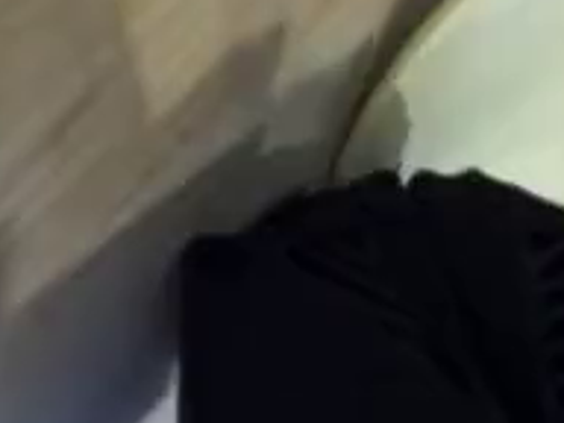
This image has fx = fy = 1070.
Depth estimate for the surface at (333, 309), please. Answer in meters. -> Its depth is about 0.152 m.
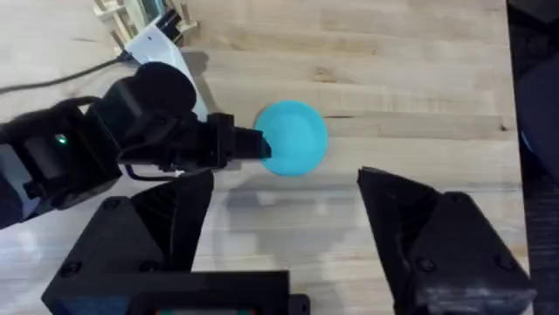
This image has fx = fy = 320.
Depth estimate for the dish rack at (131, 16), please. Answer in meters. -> Its depth is about 0.477 m.
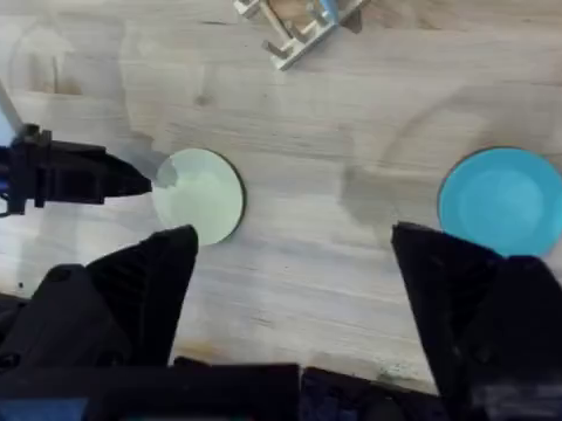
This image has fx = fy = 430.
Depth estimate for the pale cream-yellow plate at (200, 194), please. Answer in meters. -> Its depth is about 0.509 m.
